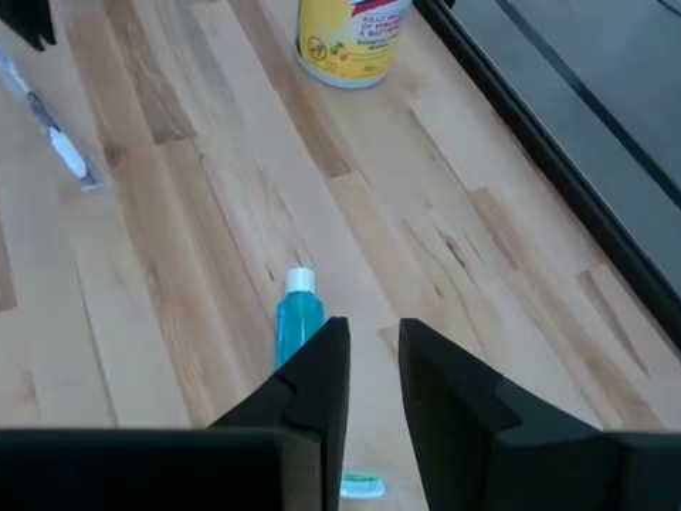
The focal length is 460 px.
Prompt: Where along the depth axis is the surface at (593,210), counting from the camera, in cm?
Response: 45.2 centimeters.

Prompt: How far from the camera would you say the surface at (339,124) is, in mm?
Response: 467 millimeters.

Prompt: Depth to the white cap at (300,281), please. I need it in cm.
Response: 35.4 centimeters.

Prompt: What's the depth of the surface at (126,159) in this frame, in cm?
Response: 40.3 centimeters.

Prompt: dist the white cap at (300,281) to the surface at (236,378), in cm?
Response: 8.5 centimeters.

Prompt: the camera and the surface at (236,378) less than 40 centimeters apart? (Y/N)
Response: Y.

